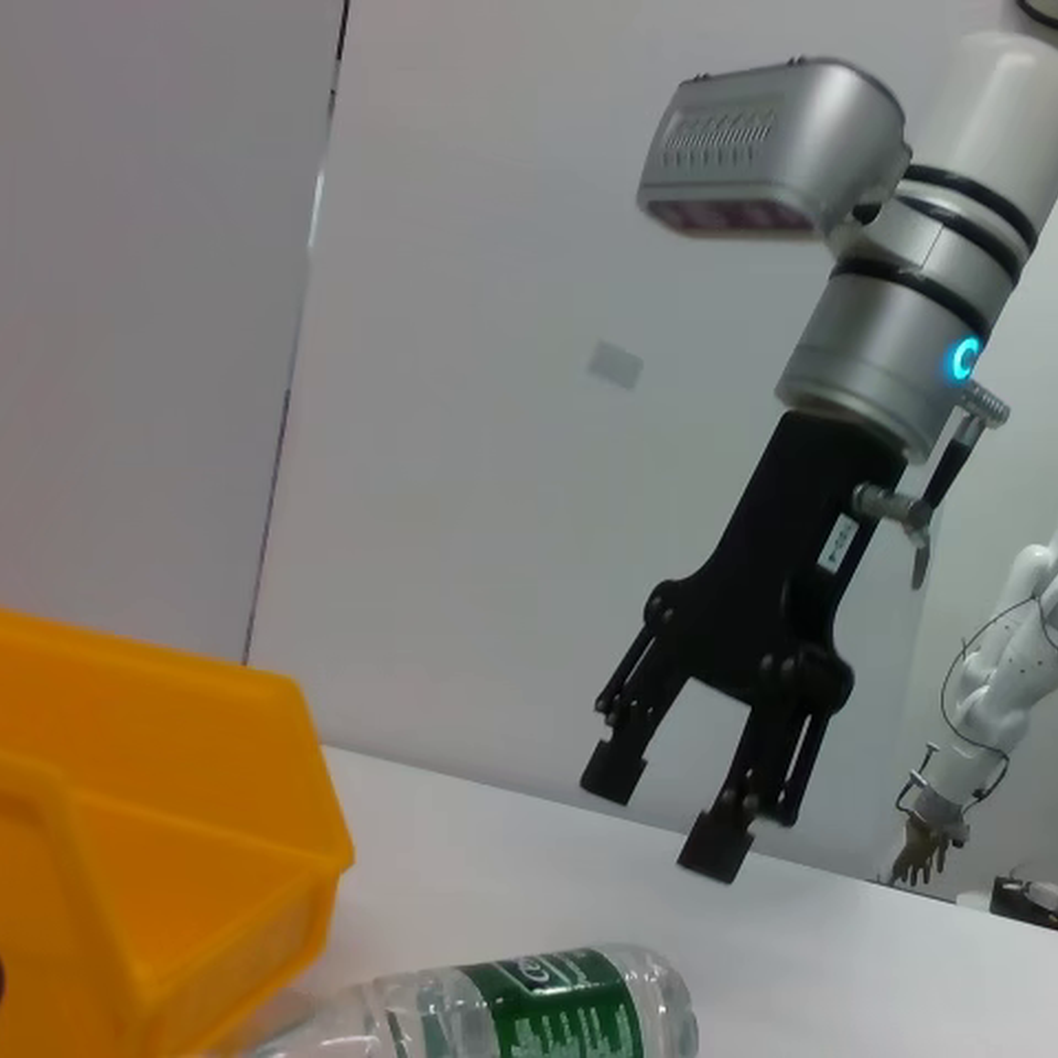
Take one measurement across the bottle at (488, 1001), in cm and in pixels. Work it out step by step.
True span ≈ 12.8 cm
Edges: (318, 1001), (691, 1001)
Apparent span = 691 - 318 = 373 px
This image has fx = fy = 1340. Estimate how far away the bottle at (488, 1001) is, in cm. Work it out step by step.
Depth = focal length × true span / apparent span = 1340 × 12.8 / 373 = 46.0 cm
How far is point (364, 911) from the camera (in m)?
0.600
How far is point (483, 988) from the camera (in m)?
0.422
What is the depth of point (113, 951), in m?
0.370
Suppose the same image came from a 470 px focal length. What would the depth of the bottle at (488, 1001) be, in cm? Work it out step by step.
Depth = focal length × true span / apparent span = 470 × 12.8 / 373 = 16.1 cm
